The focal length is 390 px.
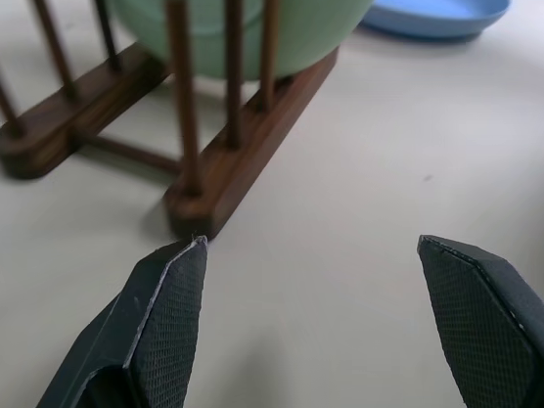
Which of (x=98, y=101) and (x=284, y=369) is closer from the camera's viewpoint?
(x=284, y=369)

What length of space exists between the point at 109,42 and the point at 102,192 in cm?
8.7

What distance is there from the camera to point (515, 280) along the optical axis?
0.07 metres

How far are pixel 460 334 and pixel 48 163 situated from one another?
0.19m

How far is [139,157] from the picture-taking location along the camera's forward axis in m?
0.19

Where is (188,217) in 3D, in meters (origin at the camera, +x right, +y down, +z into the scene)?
(-0.033, 0.005, 0.153)

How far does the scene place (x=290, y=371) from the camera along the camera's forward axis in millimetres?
129

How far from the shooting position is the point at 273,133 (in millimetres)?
200

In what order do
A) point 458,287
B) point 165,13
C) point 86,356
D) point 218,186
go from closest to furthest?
1. point 86,356
2. point 458,287
3. point 165,13
4. point 218,186

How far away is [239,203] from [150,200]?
4.2 cm

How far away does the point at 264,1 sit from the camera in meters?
0.16

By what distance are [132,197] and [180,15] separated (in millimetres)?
95

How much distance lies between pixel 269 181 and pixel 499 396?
15.0 centimetres

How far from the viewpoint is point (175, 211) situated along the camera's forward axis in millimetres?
153

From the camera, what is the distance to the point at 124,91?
22.5 centimetres

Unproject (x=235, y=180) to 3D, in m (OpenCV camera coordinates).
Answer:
(-0.016, -0.010, 0.170)

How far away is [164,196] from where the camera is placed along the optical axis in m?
0.16

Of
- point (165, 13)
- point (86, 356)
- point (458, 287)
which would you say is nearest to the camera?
point (86, 356)

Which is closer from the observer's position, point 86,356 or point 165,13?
point 86,356

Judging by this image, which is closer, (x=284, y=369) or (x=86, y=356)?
(x=86, y=356)

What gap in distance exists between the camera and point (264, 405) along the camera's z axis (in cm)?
12.0

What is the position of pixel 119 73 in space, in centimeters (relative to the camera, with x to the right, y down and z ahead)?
(-8.7, -7.5, 22.4)
